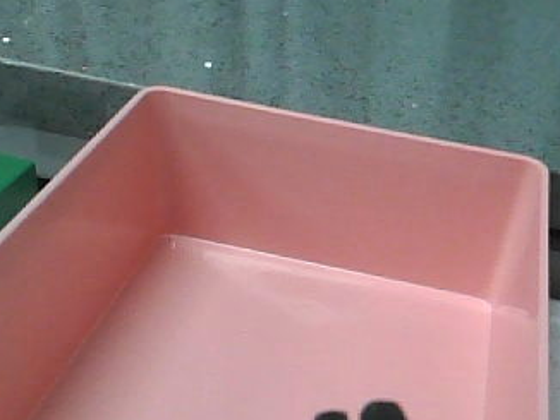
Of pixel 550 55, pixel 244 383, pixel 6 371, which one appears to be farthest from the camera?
pixel 550 55

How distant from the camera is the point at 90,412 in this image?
16.66 inches

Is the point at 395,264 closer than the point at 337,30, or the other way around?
the point at 395,264

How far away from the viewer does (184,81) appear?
540 mm

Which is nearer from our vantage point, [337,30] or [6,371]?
[6,371]

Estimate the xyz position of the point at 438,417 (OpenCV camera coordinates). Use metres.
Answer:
(0.083, 0.109, 0.436)

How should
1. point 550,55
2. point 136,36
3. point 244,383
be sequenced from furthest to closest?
point 550,55 → point 136,36 → point 244,383

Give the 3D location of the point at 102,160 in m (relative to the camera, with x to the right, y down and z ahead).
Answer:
(-0.092, -0.026, 0.454)

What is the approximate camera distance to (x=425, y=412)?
439 mm

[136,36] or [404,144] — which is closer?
[404,144]

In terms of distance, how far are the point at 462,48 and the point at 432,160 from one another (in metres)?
0.186

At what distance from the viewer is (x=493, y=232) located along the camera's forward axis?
0.496m

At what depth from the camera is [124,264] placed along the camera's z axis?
1.646ft

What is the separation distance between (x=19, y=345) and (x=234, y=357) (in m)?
0.116

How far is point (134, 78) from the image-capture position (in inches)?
21.06

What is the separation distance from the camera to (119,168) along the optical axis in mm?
473

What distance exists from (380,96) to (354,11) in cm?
15.7

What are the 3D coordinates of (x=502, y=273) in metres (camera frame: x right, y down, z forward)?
(0.134, 0.038, 0.499)

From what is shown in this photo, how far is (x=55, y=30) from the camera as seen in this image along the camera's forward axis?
586 millimetres

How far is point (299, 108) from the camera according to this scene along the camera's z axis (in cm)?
52.5

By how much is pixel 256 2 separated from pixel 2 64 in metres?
0.214

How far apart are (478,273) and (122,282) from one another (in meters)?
0.214

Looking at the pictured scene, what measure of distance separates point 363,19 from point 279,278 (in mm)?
246
